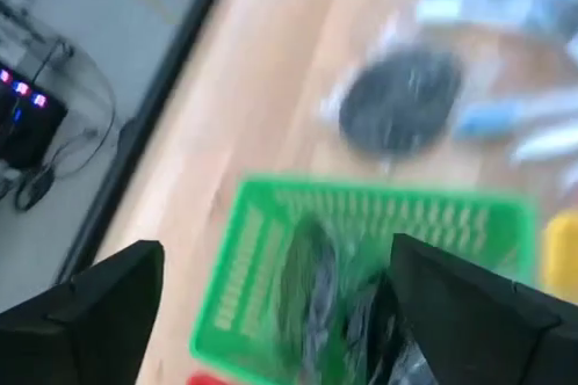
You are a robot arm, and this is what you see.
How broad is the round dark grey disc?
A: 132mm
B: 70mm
B
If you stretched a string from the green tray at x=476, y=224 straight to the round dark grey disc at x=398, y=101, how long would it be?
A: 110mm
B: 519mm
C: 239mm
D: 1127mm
A
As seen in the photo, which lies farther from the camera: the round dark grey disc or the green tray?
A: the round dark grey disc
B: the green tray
A
